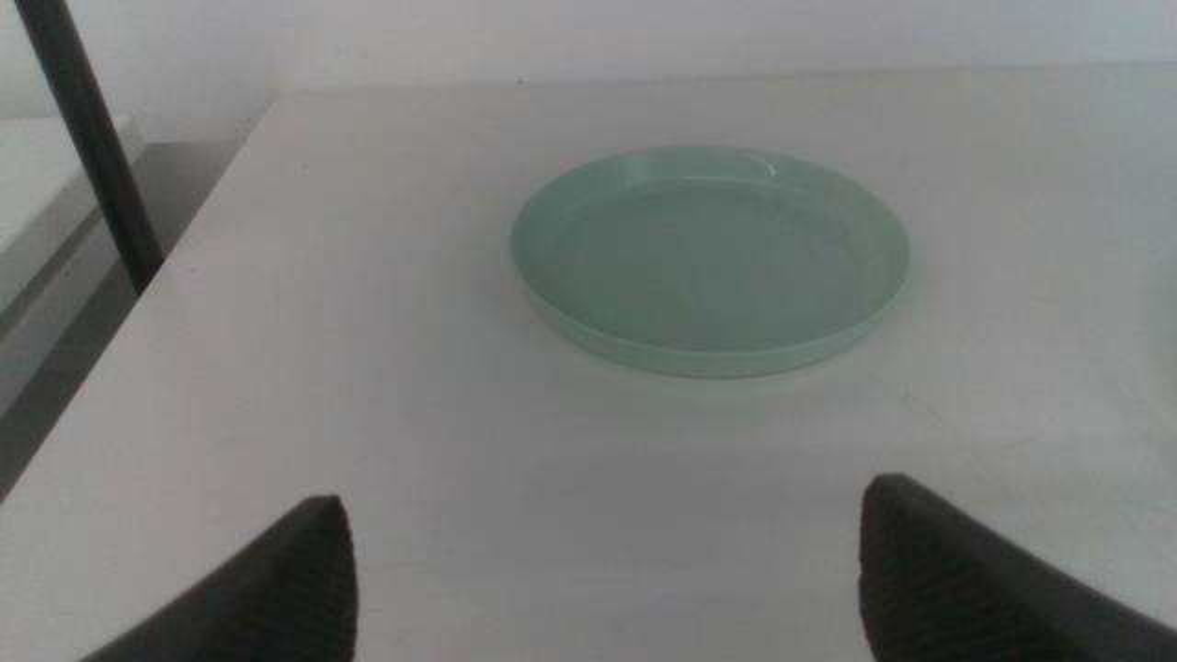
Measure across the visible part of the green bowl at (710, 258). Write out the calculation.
Actual size ≈ 18.5 cm
Opposite edges: (514, 262), (909, 262)
Apparent size = 909 - 514 = 395 px
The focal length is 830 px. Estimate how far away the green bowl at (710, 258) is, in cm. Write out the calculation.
Depth = focal length × actual size / apparent size = 830 × 18.5 / 395 = 38.9 cm
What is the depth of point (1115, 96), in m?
0.564
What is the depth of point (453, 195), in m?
0.478
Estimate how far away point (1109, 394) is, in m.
0.330
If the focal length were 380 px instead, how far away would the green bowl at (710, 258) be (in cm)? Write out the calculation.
Depth = focal length × actual size / apparent size = 380 × 18.5 / 395 = 17.8 cm
